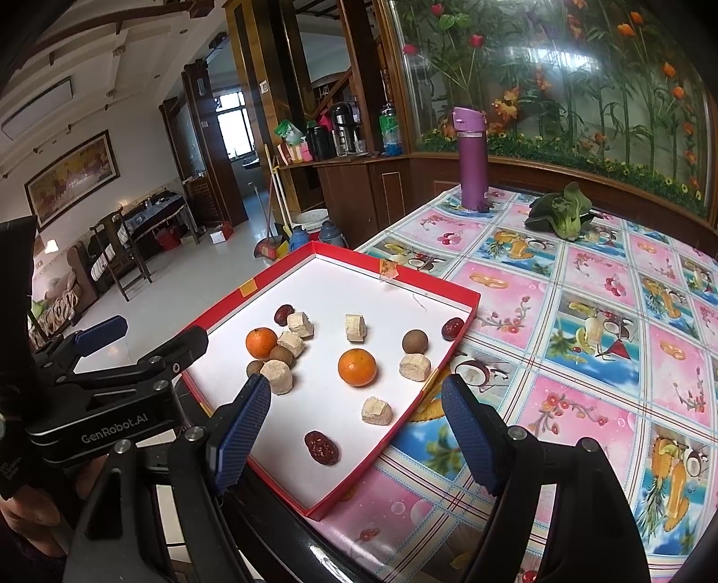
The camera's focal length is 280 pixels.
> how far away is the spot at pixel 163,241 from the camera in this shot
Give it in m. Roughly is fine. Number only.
3.2
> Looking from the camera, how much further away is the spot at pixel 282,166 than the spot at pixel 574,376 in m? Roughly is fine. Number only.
1.6
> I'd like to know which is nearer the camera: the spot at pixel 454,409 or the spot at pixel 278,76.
spot at pixel 454,409
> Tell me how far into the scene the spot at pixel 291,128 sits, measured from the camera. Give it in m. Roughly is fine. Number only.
1.6
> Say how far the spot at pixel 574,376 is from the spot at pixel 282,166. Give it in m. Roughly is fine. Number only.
2.1
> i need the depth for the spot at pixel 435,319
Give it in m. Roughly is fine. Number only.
0.3
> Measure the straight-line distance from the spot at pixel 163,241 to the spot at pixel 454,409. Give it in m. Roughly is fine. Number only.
4.3
